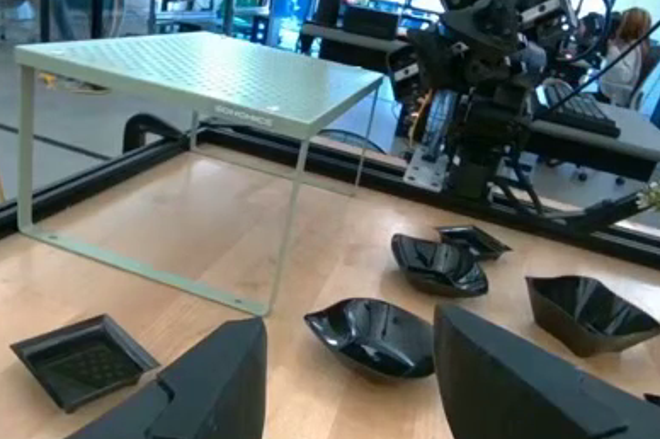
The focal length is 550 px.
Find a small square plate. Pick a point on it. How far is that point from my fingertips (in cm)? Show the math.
Where the fingertips would meet: at (344, 324), depth ≈ 11.0 cm
Small square plate: at (87, 359), depth ≈ 32.6 cm
Forward = object depth − fingertip depth = 32.6 − 11.0 = 21.6 cm
Right of the fingertips ≈ -13.2 cm
Down from the fingertips ≈ 5.9 cm
Straight-line distance = √(forward² + right² + down²) = √(21.6² + (-13.2)² + 5.9²) = 26.0 cm
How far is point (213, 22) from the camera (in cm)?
482.0
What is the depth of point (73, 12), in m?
4.241
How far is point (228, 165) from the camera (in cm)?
69.6
